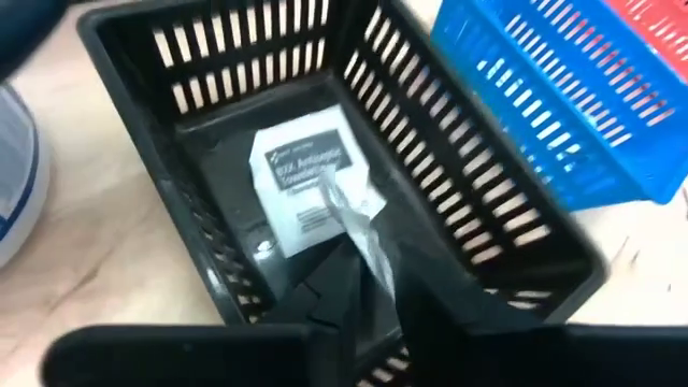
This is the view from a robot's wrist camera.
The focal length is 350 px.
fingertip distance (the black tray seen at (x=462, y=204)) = 2.7 in.
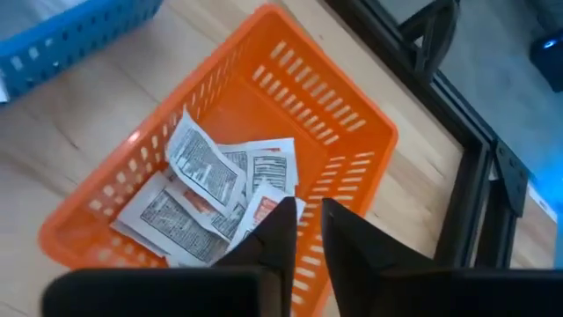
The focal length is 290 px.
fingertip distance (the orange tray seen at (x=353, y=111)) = 3.8 in.
